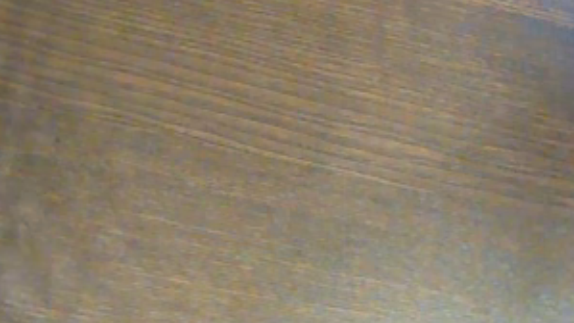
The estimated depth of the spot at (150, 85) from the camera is 33 centimeters.
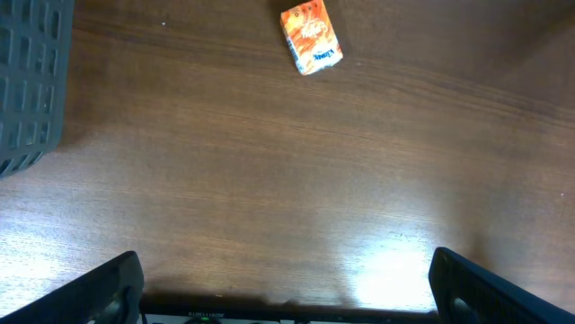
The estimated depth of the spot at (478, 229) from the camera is 44 centimeters.
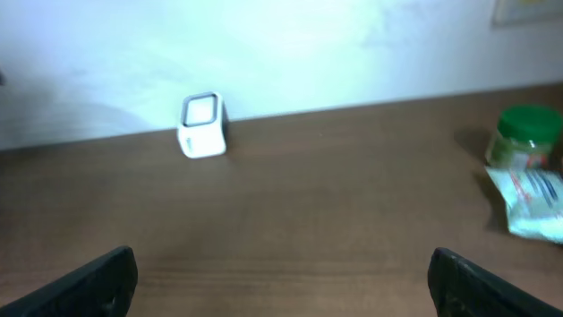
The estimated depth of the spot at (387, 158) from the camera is 50 centimeters.
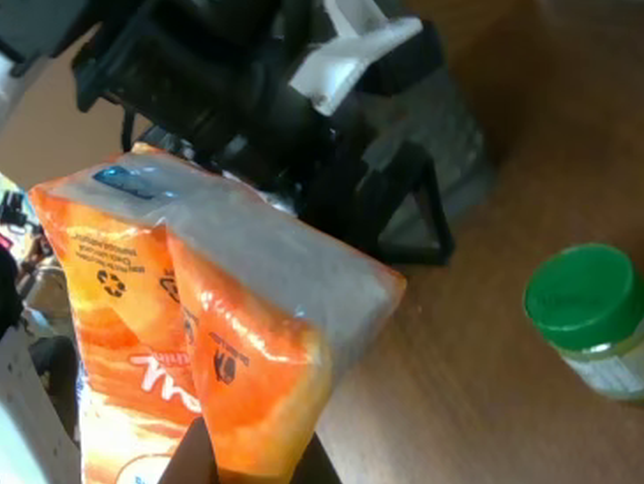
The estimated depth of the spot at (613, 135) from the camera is 58 centimeters.
